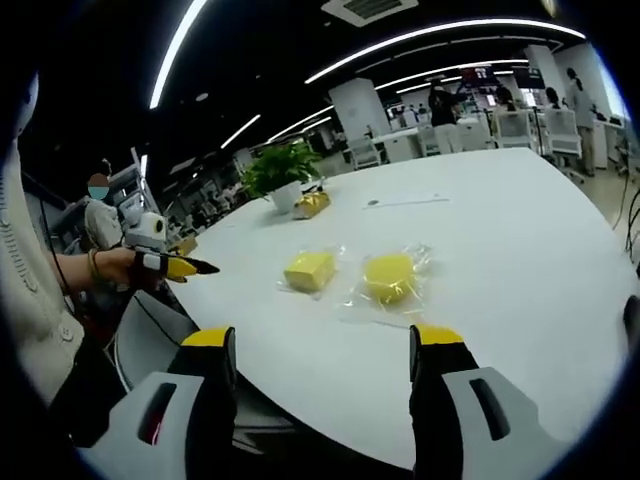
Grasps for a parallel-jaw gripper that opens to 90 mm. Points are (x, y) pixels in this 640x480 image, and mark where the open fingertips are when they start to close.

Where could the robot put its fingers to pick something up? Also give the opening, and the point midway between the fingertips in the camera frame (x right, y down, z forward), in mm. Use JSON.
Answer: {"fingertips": [[365, 289], [418, 274]], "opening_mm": 90, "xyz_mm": [111, 72, 315]}

